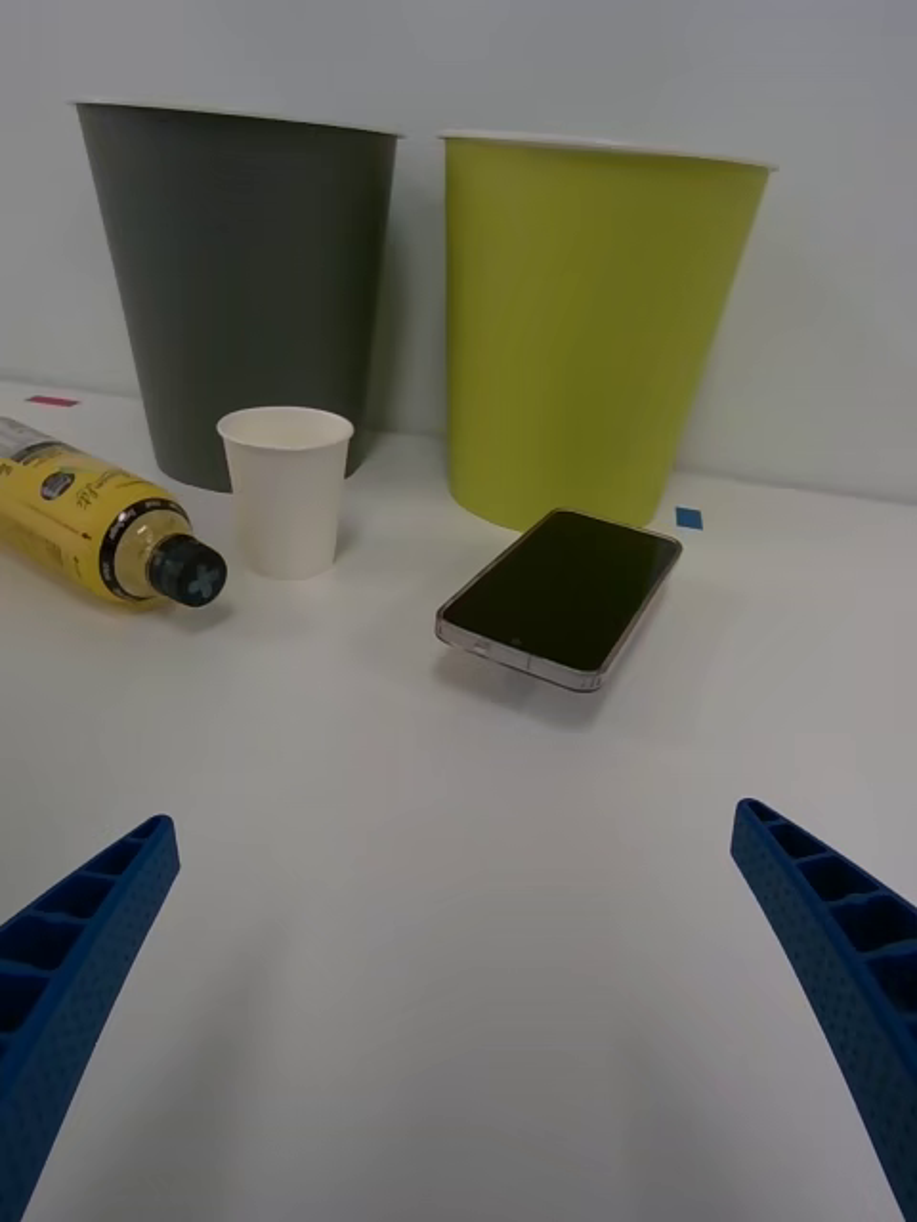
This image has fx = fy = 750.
(1) Swiping on a touchscreen showing this image from the yellow plastic bottle at pixel (100,527) straight over to the white paper cup, would the swipe go left or right?
Solution: right
(2) Which sits closer to the frame's left border: the yellow plastic bottle at pixel (100,527) or the phone?
Solution: the yellow plastic bottle
(3) Numbering the items starting from the image's right edge, which gets number 1, the white paper cup or the phone?
Solution: the phone
